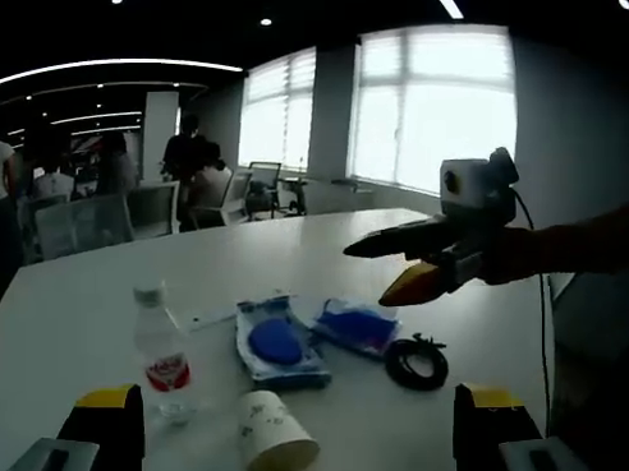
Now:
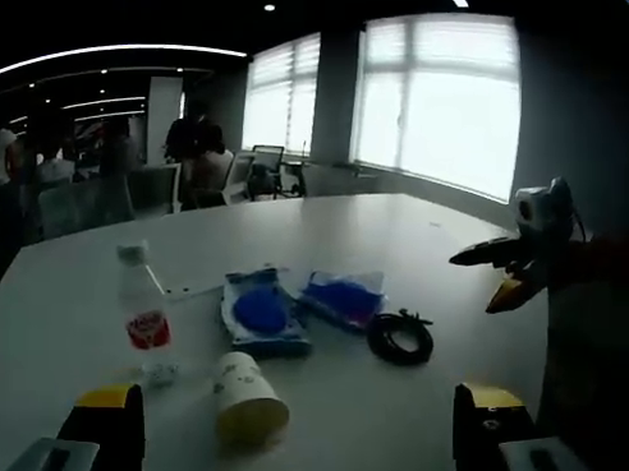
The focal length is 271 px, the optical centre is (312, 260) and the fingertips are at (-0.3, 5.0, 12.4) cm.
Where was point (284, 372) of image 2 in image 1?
[305, 403]
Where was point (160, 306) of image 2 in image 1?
[181, 350]
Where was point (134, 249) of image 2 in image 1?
[153, 292]
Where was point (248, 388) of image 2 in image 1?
[279, 430]
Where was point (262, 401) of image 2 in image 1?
[295, 443]
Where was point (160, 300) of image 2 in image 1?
[180, 343]
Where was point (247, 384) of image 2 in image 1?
[277, 426]
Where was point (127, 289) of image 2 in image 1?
[143, 329]
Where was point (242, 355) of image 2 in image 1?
[266, 394]
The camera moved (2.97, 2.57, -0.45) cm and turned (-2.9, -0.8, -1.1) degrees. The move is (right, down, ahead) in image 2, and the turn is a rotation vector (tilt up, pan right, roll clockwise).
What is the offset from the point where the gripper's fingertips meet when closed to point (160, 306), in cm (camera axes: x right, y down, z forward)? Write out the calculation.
Same point in image 1: (181, 350)
Lens distortion: too large to triangulate
Estimated depth ≈ 24.7 cm
Right of the camera ≈ -15.7 cm
Down from the camera ≈ 4.8 cm
Offset = (right, down, depth) - fingertips = (-15.7, 4.8, 24.7) - (-0.3, 5.0, 12.4) = (-15.4, -0.2, 12.3) cm
Would the fingertips close on that exact spot? no
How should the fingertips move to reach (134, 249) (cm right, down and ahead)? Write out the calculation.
Same point in image 1: (153, 292)
Lens distortion: too large to triangulate
Estimated depth ≈ 22.2 cm
Right of the camera ≈ -17.1 cm
Down from the camera ≈ -1.1 cm
Offset = (right, down, depth) - fingertips = (-17.1, -1.1, 22.2) - (-0.3, 5.0, 12.4) = (-16.8, -6.1, 9.8) cm
Would the fingertips close on that exact spot? no
